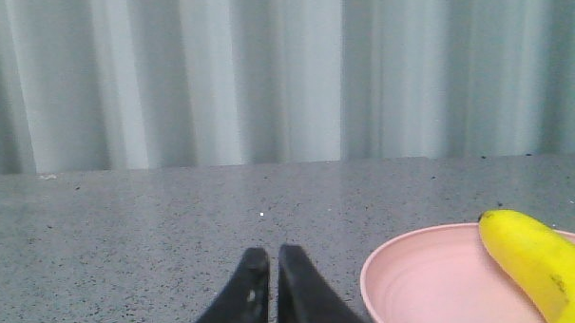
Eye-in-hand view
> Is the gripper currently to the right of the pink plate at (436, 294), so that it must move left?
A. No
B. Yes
A.
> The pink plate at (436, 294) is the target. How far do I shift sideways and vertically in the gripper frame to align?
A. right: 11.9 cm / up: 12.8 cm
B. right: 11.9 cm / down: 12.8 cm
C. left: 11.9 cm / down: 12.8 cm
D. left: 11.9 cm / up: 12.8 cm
B.
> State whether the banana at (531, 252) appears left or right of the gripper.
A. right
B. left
A.
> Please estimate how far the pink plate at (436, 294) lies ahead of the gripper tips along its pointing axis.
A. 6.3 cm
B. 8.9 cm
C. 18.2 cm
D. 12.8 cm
C.
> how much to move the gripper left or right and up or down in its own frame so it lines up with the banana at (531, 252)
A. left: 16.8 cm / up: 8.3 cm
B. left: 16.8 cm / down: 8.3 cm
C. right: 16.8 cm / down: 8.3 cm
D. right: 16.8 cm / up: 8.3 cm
C.
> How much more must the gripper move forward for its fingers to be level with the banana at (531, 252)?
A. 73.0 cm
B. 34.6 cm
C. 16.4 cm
C.
